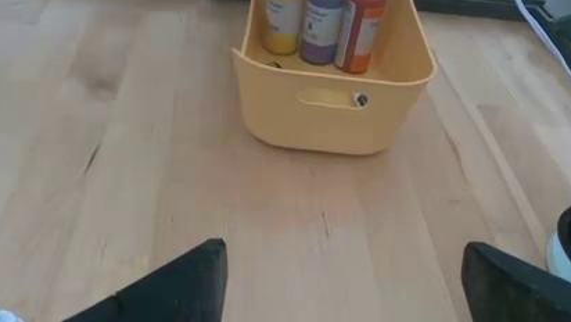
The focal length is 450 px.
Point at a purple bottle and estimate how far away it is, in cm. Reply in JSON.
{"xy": [326, 0], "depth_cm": 37.8}
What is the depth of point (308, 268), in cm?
27.7
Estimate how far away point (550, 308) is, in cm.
7.4
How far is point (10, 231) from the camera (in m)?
0.27
